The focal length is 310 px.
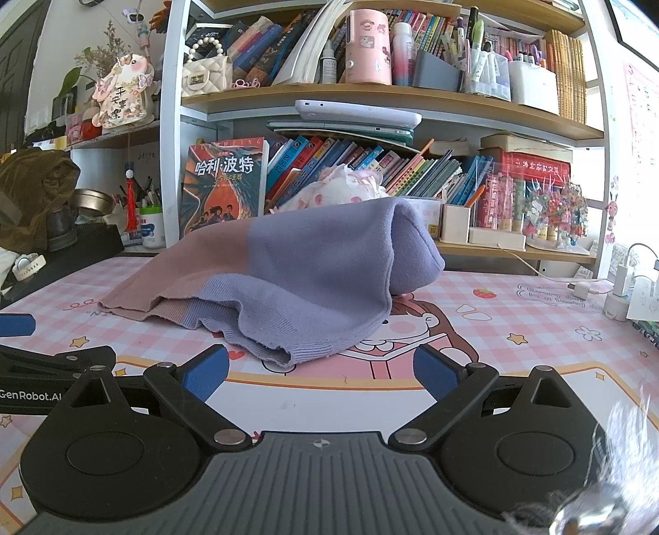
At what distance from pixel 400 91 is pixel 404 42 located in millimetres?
120

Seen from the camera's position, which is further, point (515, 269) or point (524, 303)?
point (515, 269)

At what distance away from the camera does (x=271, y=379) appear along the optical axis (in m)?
0.234

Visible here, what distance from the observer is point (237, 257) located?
402 millimetres

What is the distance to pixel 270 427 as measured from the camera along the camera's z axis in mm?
184

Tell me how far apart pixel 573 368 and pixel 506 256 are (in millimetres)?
339

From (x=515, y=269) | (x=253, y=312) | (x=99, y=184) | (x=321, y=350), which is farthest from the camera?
(x=99, y=184)

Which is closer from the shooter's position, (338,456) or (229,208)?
(338,456)

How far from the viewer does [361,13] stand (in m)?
0.400

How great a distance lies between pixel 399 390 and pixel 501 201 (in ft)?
1.611

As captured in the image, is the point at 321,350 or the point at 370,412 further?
the point at 321,350

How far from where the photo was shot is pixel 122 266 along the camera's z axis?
525mm

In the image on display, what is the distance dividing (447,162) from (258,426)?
1.873ft

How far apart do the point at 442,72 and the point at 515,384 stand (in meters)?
0.545

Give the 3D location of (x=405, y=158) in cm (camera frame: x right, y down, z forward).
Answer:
(17.6, -23.8, 58.3)

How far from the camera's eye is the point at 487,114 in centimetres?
48.3

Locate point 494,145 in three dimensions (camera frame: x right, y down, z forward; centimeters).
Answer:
(38.4, -28.2, 55.2)

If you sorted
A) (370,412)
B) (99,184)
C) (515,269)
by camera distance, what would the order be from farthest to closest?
(99,184) > (515,269) > (370,412)

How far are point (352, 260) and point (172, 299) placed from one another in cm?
20.9

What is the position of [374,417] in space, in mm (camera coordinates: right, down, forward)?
(38, 99, 193)

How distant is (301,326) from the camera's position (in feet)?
0.974

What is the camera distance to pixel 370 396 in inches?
8.49

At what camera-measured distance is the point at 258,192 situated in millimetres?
494
